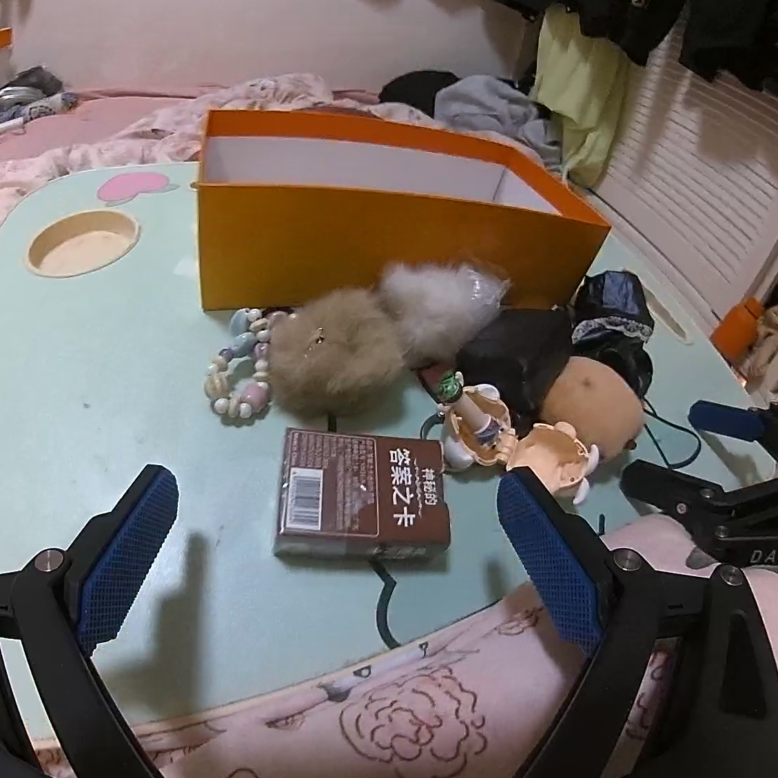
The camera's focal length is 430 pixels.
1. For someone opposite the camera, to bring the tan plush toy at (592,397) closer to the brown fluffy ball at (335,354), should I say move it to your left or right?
Right
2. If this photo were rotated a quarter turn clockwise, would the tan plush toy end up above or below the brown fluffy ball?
Below
